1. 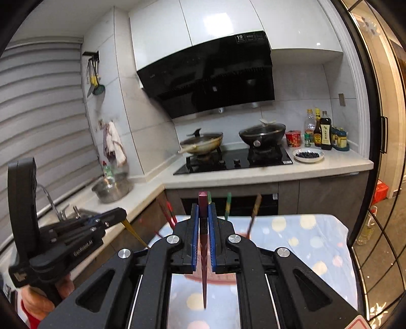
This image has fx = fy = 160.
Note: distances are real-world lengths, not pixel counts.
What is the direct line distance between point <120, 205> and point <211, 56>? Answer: The Euclidean distance from point <120, 205> to point <211, 56> measures 101.5 centimetres.
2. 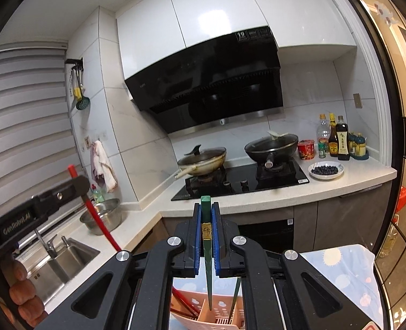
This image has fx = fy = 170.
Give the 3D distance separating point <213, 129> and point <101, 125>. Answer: Between point <213, 129> and point <101, 125>, the distance is 79.3 centimetres.
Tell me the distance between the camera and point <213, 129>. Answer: From the viewpoint of this photo, point <213, 129> is 123.4 centimetres away.
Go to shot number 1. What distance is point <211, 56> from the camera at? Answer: Point <211, 56> appears at a camera distance of 76.5 centimetres.
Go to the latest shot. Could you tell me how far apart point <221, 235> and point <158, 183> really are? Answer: The direct distance between point <221, 235> and point <158, 183> works out to 109.1 centimetres.
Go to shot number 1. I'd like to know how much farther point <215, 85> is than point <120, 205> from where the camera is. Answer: The distance from the camera to point <215, 85> exceeds that to point <120, 205> by 26.0 centimetres.
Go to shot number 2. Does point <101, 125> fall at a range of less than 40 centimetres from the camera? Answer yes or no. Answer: no
